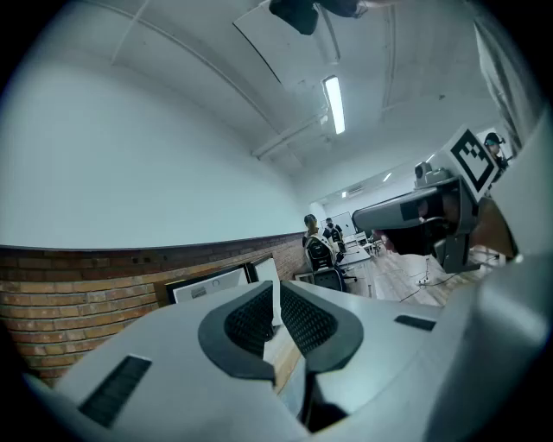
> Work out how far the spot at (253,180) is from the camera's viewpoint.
170 centimetres
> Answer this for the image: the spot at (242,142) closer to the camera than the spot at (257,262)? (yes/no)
no
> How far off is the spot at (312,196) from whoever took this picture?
333 centimetres
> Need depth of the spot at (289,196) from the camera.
288 centimetres
